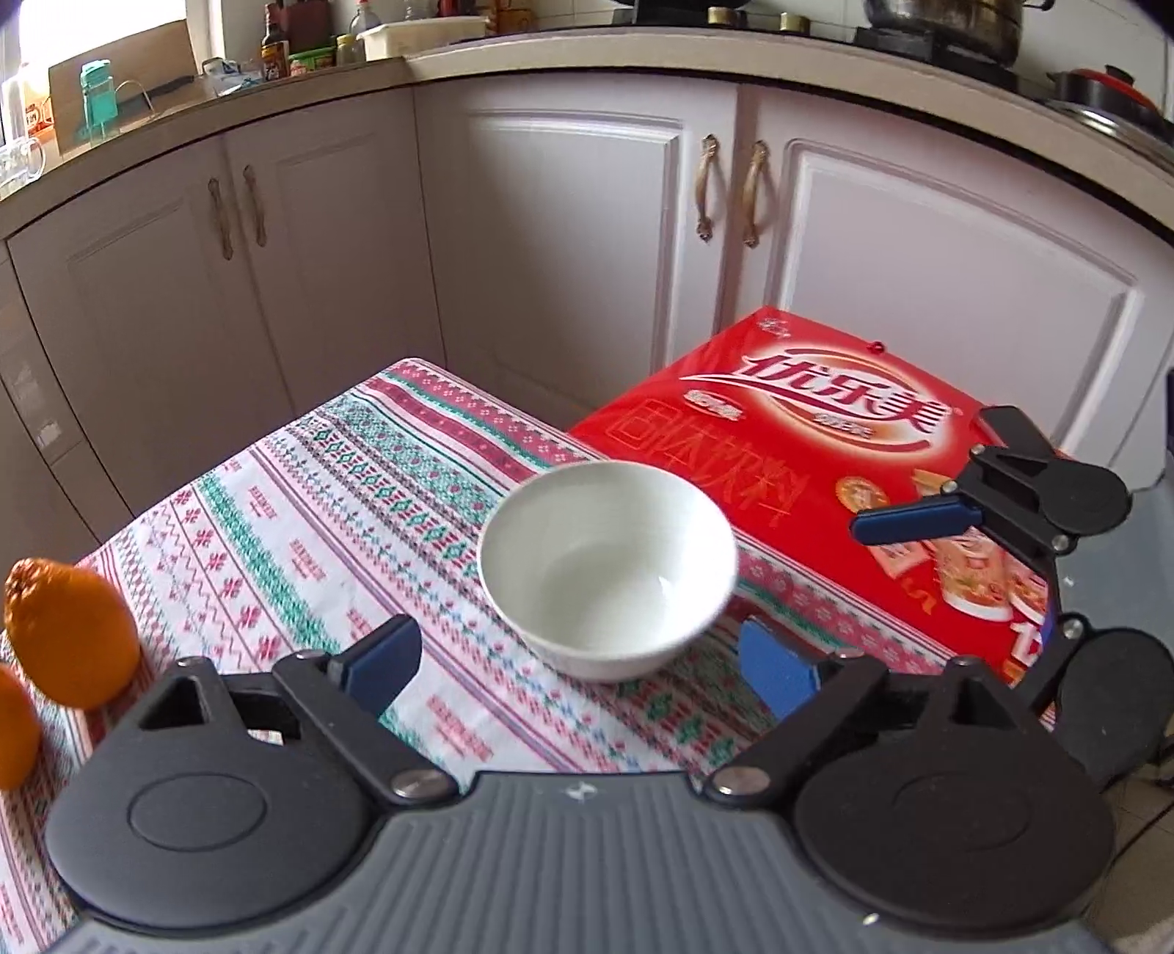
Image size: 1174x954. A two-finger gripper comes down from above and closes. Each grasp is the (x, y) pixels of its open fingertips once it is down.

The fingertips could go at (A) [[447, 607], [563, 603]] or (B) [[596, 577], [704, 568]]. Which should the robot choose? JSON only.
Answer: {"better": "A", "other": "too_narrow"}

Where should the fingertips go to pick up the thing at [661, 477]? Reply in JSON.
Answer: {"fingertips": [[651, 594], [759, 591]]}

